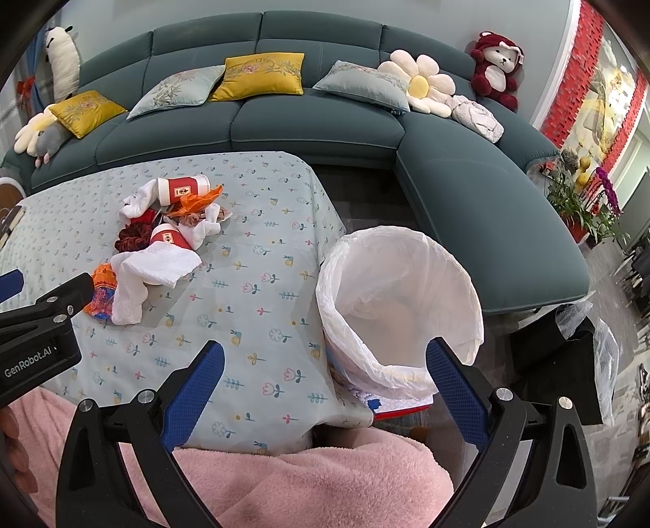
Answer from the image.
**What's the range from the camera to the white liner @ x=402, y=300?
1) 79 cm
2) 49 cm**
2)

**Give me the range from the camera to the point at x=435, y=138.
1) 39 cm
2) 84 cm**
2)

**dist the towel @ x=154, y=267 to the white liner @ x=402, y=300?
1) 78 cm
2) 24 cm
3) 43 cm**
3)

